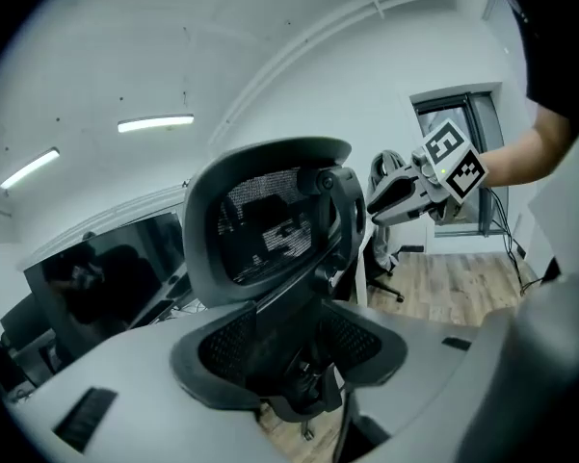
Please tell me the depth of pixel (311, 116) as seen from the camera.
1.78 m
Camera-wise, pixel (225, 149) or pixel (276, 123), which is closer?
pixel (276, 123)
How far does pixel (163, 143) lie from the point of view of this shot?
2.30 m
